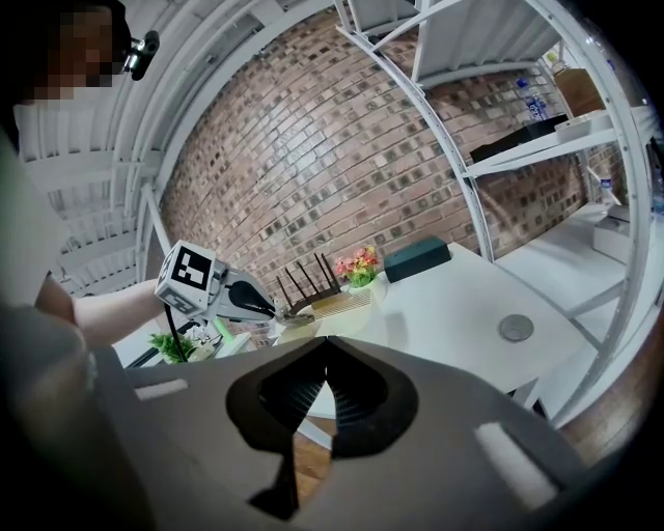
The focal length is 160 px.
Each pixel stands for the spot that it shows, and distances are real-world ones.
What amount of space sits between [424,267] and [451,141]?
48.3cm

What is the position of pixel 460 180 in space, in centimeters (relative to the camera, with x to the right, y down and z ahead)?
(48.4, -30.3, 45.8)

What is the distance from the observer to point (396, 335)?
0.322 meters

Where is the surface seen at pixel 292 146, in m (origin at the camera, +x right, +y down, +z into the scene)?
(-0.191, -0.550, 0.645)

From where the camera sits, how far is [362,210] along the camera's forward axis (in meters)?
0.656

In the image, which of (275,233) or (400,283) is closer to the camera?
(400,283)

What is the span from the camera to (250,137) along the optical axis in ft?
2.226

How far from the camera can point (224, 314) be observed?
0.691ft

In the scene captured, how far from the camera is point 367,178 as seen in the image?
0.607 m

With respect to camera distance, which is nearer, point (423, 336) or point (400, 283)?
point (423, 336)

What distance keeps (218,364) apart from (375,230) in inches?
26.83

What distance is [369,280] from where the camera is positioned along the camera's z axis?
484 millimetres

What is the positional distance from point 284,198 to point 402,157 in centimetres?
57.1

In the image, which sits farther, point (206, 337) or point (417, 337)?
point (206, 337)

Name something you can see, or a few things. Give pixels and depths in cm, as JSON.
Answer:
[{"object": "container", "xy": [347, 301], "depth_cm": 33.6}]

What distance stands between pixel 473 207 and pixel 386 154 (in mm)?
405

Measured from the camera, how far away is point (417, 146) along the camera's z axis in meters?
0.501

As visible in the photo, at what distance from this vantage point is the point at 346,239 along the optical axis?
719 mm
